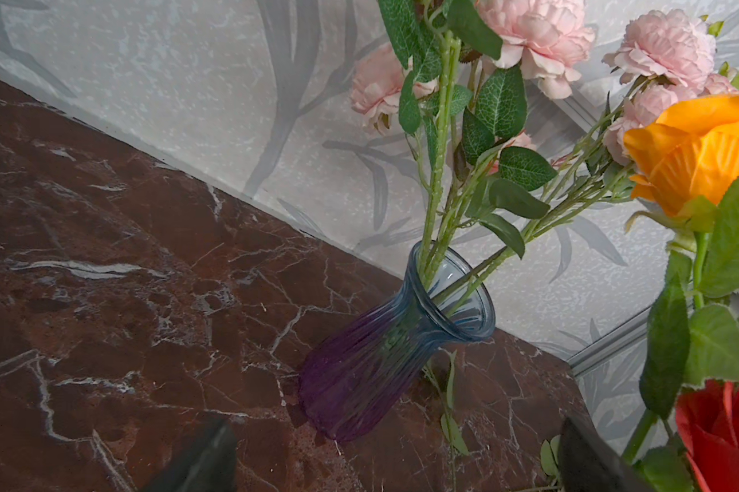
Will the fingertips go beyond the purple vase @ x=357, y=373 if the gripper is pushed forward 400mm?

Yes.

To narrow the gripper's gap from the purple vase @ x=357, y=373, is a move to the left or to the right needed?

Left.

